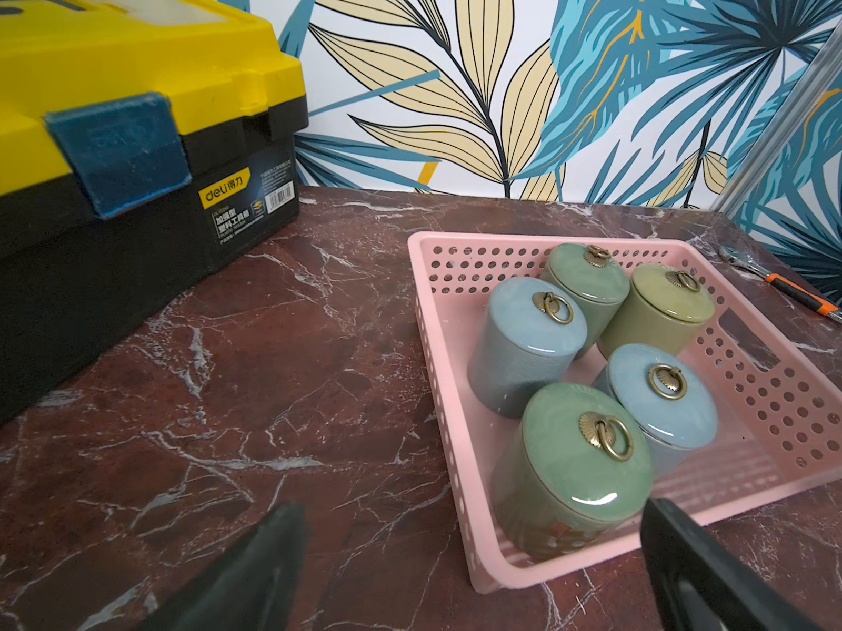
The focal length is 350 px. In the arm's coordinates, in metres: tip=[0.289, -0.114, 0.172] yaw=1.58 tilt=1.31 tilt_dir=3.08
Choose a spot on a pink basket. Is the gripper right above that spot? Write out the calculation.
Pink basket: pixel (791, 424)
Going straight down, the gripper lands at: (403, 626)
Offset right in the picture ≈ 0.331 m
Offset up in the picture ≈ 0.140 m
Picture right, in the arm's axes = (cos(yaw), sin(yaw)) = (cos(1.58), sin(1.58)) = (-0.009, 1.000)
Picture up, in the arm's axes = (-sin(yaw), cos(yaw)) = (-1.000, -0.009)
Move = offset right × picture right + offset up × picture up = 0.331 × (-0.009, 1.000) + 0.140 × (-1.000, -0.009) = (-0.143, 0.330) m
Target = tip + move = (0.289, -0.114) + (-0.143, 0.330) = (0.146, 0.216) m
Length of the move = √((-0.143)² + 0.330²) = 0.360 m
Lined up (within 0.02 m)? 0.360 ≥ 0.02, so no
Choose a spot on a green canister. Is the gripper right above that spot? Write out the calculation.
Green canister: pixel (573, 469)
Going straight down, the gripper lands at: (403, 626)
Offset right in the picture ≈ 0.073 m
Offset up in the picture ≈ 0.050 m
Picture right, in the arm's axes = (cos(yaw), sin(yaw)) = (cos(1.58), sin(1.58)) = (-0.009, 1.000)
Picture up, in the arm's axes = (-sin(yaw), cos(yaw)) = (-1.000, -0.009)
Move = offset right × picture right + offset up × picture up = 0.073 × (-0.009, 1.000) + 0.050 × (-1.000, -0.009) = (-0.051, 0.073) m
Target = tip + move = (0.289, -0.114) + (-0.051, 0.073) = (0.238, -0.041) m
Length of the move = √((-0.051)² + 0.073²) = 0.089 m
Lined up (within 0.02 m)? 0.089 ≥ 0.02, so no
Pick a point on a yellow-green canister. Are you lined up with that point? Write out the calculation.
Yellow-green canister: pixel (664, 312)
Going straight down, the gripper lands at: (403, 626)
Offset right in the picture ≈ 0.194 m
Offset up in the picture ≈ 0.199 m
Picture right, in the arm's axes = (cos(yaw), sin(yaw)) = (cos(1.58), sin(1.58)) = (-0.009, 1.000)
Picture up, in the arm's axes = (-sin(yaw), cos(yaw)) = (-1.000, -0.009)
Move = offset right × picture right + offset up × picture up = 0.194 × (-0.009, 1.000) + 0.199 × (-1.000, -0.009) = (-0.201, 0.192) m
Target = tip + move = (0.289, -0.114) + (-0.201, 0.192) = (0.088, 0.078) m
Length of the move = √((-0.201)² + 0.192²) = 0.278 m
Lined up (within 0.02 m)? 0.278 ≥ 0.02, so no
